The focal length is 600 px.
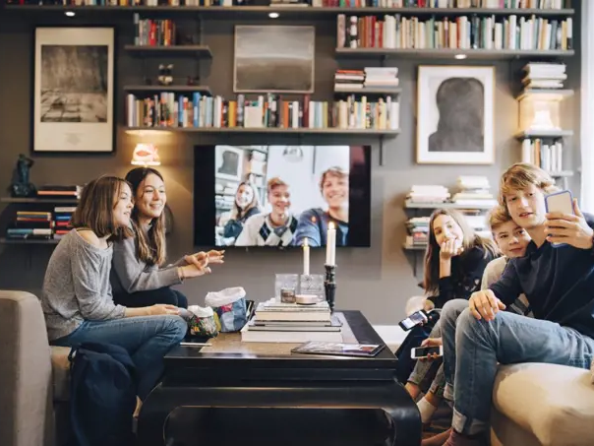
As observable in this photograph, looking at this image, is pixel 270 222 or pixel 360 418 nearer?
pixel 360 418

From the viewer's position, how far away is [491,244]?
288 centimetres

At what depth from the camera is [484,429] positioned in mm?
1867

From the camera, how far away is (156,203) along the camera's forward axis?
9.68 feet

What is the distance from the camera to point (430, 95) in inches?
172

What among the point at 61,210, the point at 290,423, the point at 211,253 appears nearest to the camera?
the point at 290,423

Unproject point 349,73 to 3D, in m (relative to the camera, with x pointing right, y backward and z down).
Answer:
(0.36, -4.14, -1.03)

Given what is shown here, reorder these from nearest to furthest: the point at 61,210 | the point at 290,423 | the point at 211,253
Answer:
the point at 290,423, the point at 211,253, the point at 61,210

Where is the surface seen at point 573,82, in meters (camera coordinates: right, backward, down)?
(2.02, -4.38, -1.03)

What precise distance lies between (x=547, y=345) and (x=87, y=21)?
3.92 metres

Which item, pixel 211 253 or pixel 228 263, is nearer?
pixel 211 253

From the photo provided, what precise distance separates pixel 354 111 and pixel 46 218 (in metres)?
2.22

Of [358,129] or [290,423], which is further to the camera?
[358,129]

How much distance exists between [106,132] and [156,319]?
2569mm

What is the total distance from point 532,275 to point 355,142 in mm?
2431

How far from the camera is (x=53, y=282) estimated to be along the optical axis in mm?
2235

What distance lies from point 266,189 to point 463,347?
2591mm

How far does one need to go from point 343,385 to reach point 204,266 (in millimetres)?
1086

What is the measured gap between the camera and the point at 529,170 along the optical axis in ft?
6.99

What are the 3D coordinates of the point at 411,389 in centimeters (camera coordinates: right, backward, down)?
(46, -240, 66)

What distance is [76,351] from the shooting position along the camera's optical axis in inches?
80.9

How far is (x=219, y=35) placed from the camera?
14.5 ft

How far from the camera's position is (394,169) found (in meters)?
4.41
